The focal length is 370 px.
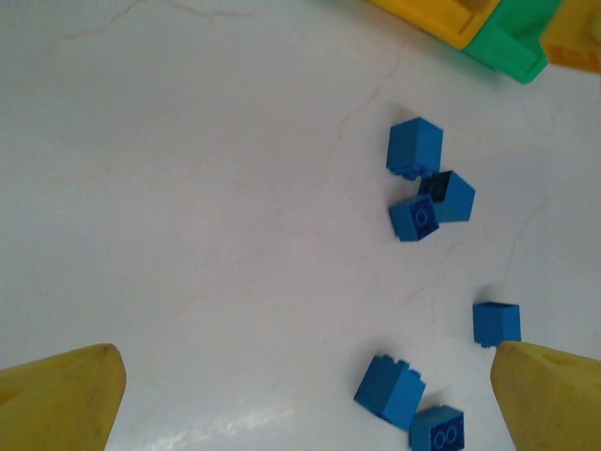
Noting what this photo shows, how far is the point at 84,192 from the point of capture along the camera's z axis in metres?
0.193

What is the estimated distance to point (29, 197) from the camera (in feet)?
0.589

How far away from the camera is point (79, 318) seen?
0.618 feet

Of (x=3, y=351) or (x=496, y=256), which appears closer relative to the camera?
(x=3, y=351)

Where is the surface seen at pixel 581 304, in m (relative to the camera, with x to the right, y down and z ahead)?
(0.400, 0.114, 0.520)

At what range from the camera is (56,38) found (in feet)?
0.621

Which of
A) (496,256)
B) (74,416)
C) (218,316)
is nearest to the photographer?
(74,416)

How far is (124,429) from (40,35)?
210 millimetres

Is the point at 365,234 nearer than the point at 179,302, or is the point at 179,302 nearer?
the point at 179,302

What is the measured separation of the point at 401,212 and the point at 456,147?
12.7 centimetres

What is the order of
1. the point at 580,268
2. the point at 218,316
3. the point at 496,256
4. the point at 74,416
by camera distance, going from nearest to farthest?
the point at 74,416, the point at 218,316, the point at 496,256, the point at 580,268

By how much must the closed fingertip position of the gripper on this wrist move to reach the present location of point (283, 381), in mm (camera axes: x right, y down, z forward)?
(-14, 72, 158)

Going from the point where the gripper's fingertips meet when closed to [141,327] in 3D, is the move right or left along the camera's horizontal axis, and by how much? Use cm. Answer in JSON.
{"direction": "left", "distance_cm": 9.0}

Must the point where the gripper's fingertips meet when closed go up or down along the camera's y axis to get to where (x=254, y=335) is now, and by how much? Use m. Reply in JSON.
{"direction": "down", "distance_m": 0.038}

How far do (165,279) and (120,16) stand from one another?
0.151m

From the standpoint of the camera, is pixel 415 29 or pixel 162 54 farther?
pixel 415 29

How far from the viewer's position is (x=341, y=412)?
27.7 cm

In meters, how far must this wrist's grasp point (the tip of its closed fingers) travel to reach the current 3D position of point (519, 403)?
0.050

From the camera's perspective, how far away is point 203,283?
22.5 centimetres

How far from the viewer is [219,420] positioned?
0.741 ft

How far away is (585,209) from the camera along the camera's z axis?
1.789ft

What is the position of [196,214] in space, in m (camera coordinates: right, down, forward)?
(-0.063, -0.006, 0.225)

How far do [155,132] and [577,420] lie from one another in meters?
0.219

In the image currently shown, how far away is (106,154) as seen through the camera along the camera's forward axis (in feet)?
0.654

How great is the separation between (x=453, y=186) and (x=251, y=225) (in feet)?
0.595

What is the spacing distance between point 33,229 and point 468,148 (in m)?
0.379

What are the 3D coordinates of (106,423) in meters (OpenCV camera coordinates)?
(-0.046, 0.047, 0.087)
